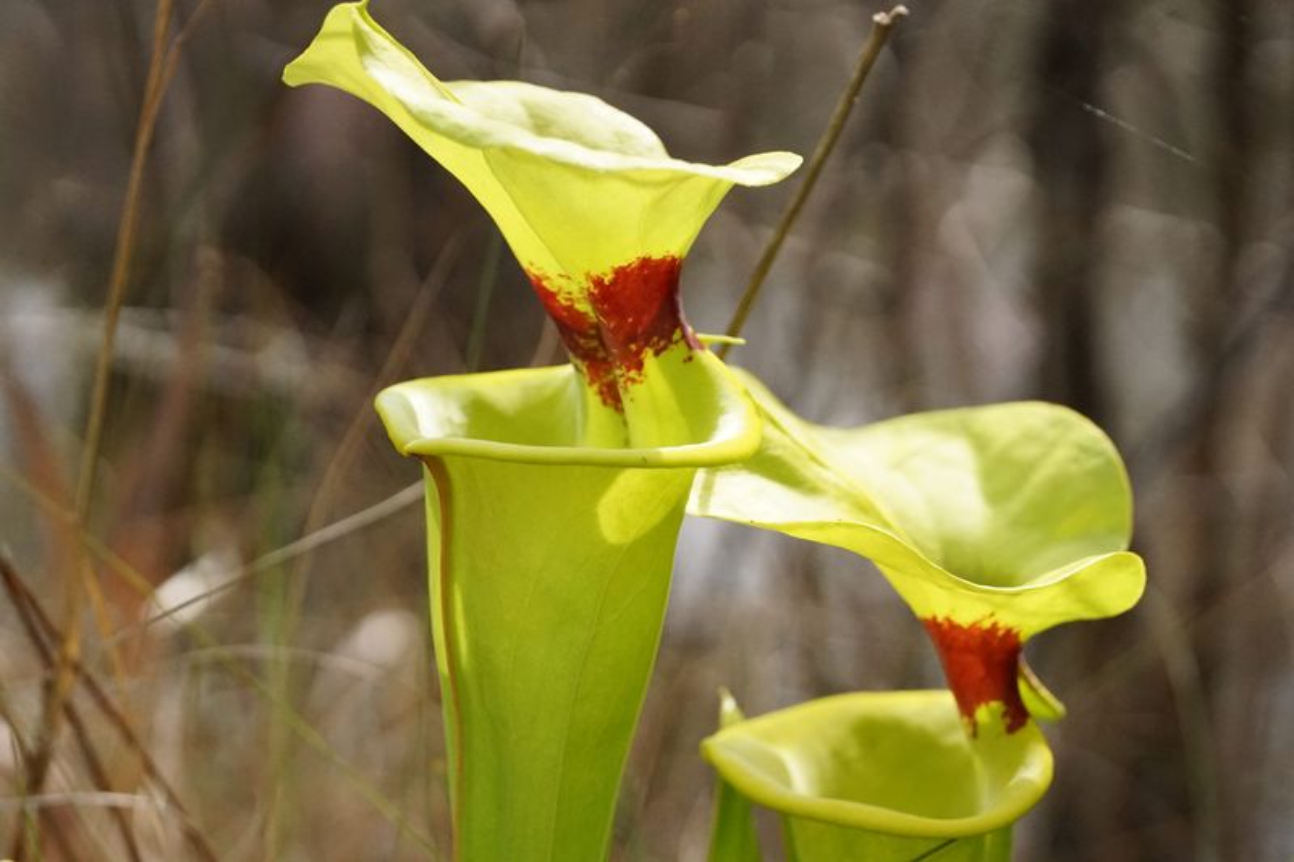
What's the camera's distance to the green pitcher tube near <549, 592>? Maybe 35.5 centimeters.
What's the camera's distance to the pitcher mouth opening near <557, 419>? Maybe 38.9 centimeters.
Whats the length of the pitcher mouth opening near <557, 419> It measures roughly 6.8 centimeters.
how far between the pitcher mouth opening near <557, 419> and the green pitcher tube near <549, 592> roughly 4.5 centimeters
